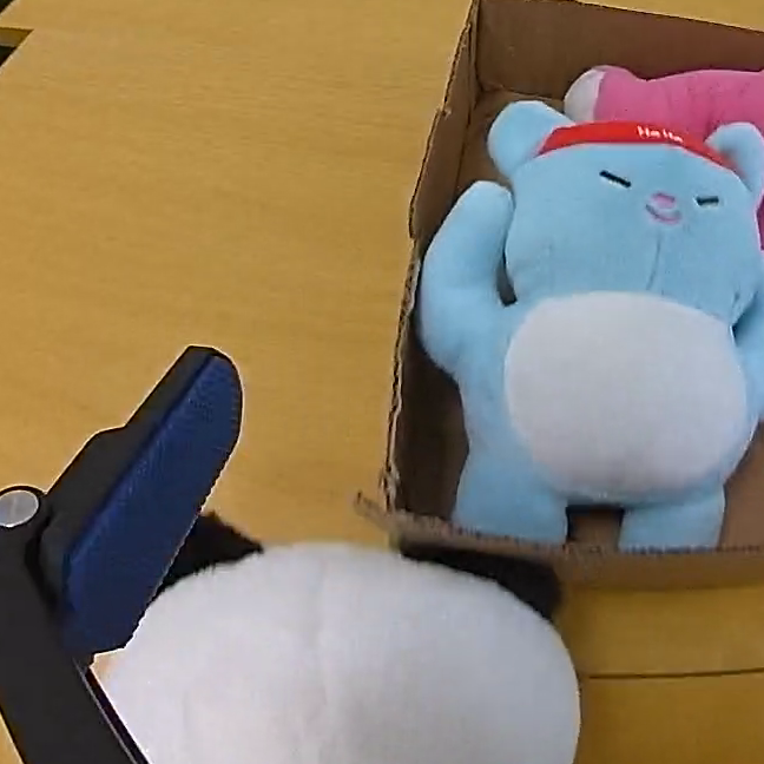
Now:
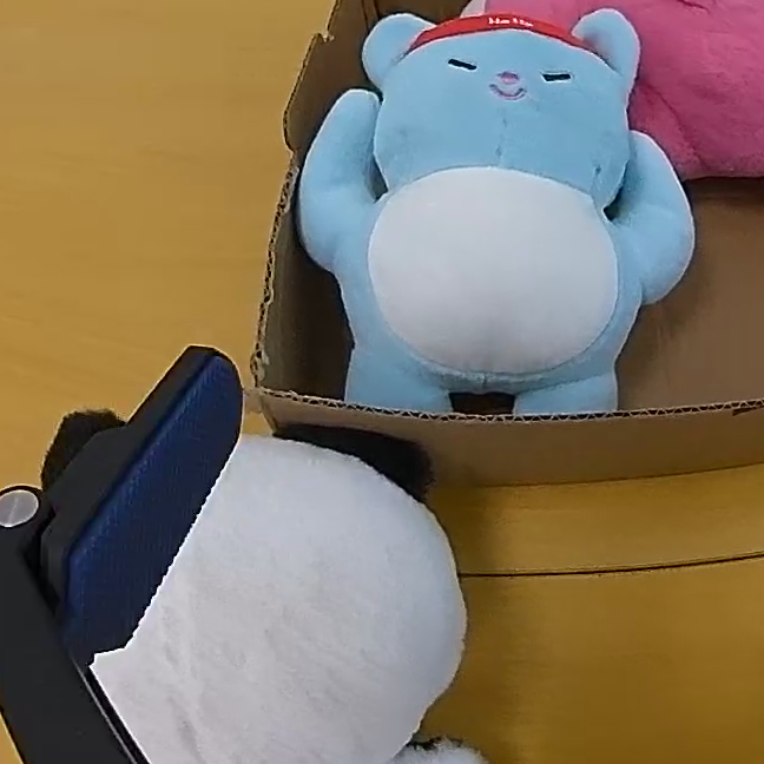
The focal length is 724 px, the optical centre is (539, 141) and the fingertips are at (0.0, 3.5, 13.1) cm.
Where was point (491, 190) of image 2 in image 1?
[641, 318]
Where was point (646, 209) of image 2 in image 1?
out of view
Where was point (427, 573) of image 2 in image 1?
[550, 696]
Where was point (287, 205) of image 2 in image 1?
[410, 302]
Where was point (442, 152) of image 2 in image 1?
[592, 272]
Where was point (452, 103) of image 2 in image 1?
[604, 220]
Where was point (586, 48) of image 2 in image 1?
[726, 166]
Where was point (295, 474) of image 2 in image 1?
[422, 594]
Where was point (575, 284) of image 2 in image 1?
[710, 414]
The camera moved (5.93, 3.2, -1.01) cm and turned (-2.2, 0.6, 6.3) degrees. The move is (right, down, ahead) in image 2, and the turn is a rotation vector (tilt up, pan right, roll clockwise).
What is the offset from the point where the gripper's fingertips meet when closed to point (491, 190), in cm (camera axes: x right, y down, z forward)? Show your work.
Match in image 1: (641, 318)
Lens distortion: small
With the camera's turn undone = (641, 318) rotated by (2.2, -0.6, -6.3) degrees = (650, 277)
Parallax in x = 650 − 491 = 159 px
Pixels from centre = 650 − 539 = 111 px
Depth = (focal length × move right − pixels from centre × move ahead) / parallax = (724 × 5.93 − 111 × (-1.01)) / 159 = (4293.32 − (-112.11)) / 159 = 4405.43 / 159 = 27.7 cm
Right of the camera = (x − centre x) × depth / focal length = (491 − 539) × 27.7 / 724 = -1.8 cm
Down from the camera = (y − centre y) × depth / focal length = (190 − 141) × 27.7 / 724 = 1.9 cm
Offset = (right, down, depth) − fingertips = (-1.8, 1.9, 27.7) − (0.0, 3.5, 13.1) = (-1.8, -1.6, 14.6) cm
Between the fingers? no
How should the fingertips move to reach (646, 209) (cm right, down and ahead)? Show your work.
Match in image 1: out of view, so can't triangulate
Depth ≈ 32.2 cm
Right of the camera = (x − centre x) × depth / focal length = (646 − 539) × 32.2 / 724 = 4.8 cm
Down from the camera = (y − centre y) × depth / focal length = (209 − 141) × 32.2 / 724 = 3.0 cm
Offset = (right, down, depth) − fingertips = (4.8, 3.0, 32.2) − (0.0, 3.5, 13.1) = (4.8, -0.5, 19.1) cm
Between the fingers? no
